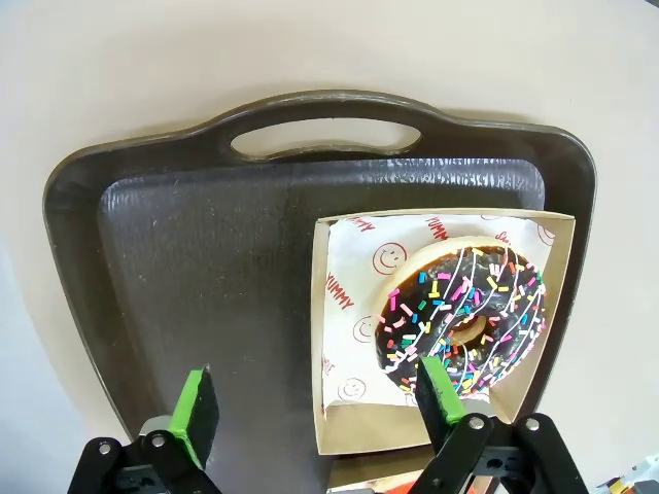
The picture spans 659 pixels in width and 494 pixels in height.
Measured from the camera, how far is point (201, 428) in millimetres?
101

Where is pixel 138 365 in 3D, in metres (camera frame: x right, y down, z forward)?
(-0.122, 0.073, 0.210)

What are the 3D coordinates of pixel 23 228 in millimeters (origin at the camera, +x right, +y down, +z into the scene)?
(-189, -14, 175)

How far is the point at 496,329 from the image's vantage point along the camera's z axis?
0.17 metres

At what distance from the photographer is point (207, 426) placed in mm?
107

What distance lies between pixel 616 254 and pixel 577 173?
96mm

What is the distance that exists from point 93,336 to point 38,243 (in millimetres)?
69

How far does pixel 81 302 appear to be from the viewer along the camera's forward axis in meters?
0.17

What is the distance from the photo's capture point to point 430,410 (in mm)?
111

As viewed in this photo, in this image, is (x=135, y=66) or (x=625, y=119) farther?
(x=625, y=119)

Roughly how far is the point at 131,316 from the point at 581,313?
30.3cm

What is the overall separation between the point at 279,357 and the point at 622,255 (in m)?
0.25

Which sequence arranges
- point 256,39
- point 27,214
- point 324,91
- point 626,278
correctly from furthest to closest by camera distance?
point 626,278 → point 27,214 → point 256,39 → point 324,91

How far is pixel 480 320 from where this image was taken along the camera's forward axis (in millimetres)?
170

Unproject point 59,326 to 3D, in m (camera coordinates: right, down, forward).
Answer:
(-0.182, 0.051, 0.202)

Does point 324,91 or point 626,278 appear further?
point 626,278

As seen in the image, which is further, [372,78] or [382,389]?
[382,389]

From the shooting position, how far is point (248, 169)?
17.3cm

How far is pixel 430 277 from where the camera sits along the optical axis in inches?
6.31

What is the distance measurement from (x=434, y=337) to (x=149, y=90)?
18.2 cm

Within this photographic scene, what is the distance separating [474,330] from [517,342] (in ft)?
0.09

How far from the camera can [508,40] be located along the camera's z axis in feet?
0.51

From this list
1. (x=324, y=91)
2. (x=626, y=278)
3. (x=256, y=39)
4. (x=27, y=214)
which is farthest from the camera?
(x=626, y=278)
